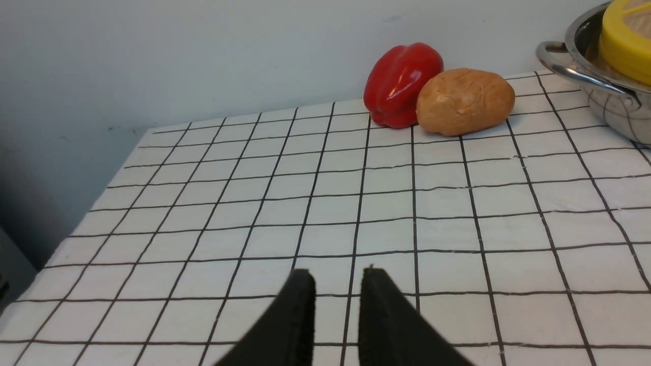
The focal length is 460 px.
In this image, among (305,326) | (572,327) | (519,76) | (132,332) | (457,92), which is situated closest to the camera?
(305,326)

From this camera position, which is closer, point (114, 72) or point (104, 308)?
point (104, 308)

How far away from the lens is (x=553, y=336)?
27.3cm

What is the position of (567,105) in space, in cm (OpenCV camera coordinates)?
(24.5, -8.5, 47.2)

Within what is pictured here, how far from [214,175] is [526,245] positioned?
31.7cm

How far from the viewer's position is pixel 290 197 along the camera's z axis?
436 millimetres

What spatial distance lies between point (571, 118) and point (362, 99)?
0.24 metres

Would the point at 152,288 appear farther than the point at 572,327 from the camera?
Yes

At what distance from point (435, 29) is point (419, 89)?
114 millimetres

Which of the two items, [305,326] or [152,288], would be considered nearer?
[305,326]

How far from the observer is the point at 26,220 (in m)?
0.82

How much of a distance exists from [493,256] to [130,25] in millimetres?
510

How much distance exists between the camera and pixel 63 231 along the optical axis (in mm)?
826

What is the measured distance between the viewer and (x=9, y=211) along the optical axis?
0.81m

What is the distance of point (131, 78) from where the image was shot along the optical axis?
0.62m

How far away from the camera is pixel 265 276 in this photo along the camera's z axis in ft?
1.17

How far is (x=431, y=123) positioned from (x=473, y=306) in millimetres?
206

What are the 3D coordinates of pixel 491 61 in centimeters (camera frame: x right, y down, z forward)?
(19.8, -15.4, 55.9)

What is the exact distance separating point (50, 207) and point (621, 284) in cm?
83.0

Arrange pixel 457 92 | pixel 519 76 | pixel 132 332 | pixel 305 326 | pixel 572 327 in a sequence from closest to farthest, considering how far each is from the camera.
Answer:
pixel 305 326 < pixel 572 327 < pixel 132 332 < pixel 457 92 < pixel 519 76

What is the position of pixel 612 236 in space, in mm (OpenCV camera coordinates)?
(200, 34, 325)

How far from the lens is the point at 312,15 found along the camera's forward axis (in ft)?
1.80

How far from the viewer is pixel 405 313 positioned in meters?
0.09
